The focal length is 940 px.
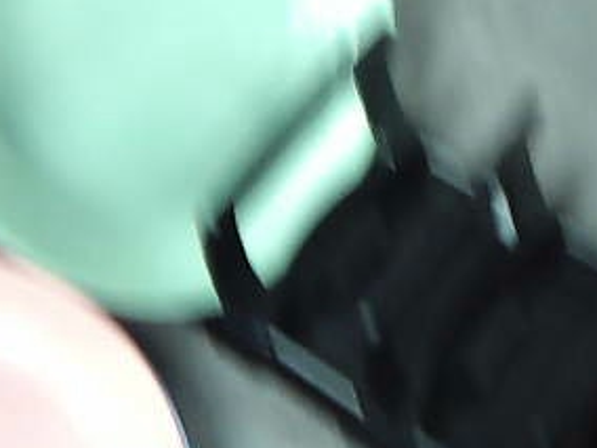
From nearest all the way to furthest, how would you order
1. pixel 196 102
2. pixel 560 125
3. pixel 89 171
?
pixel 89 171 < pixel 196 102 < pixel 560 125

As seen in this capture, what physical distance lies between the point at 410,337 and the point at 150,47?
0.465 feet

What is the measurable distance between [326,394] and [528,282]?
9.0 centimetres

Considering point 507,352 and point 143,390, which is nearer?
point 143,390

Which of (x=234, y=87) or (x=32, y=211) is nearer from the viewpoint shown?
(x=32, y=211)

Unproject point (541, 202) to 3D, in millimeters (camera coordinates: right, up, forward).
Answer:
(89, 7, 357)

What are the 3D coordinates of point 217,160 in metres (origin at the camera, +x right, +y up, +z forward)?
(-0.031, 0.024, 0.364)

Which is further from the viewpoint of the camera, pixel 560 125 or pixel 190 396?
pixel 560 125

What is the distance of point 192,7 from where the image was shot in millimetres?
357

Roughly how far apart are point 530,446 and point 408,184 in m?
0.114

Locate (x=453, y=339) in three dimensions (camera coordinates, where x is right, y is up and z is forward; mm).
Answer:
(54, -41, 336)

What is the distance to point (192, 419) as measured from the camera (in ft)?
1.134

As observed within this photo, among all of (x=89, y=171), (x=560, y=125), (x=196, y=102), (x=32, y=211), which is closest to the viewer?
(x=32, y=211)

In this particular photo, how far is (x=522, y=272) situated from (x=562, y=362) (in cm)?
3.6

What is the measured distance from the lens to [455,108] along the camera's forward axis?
42.2cm

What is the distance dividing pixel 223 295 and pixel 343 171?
0.081 meters

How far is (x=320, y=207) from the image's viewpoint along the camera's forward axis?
0.368m

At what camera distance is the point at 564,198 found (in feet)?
1.308

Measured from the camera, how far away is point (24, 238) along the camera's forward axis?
0.296 m

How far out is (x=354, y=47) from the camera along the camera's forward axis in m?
0.381

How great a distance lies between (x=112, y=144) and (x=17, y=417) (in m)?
0.105

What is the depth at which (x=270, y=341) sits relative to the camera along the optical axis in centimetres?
33.6

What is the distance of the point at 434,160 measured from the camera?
389 millimetres
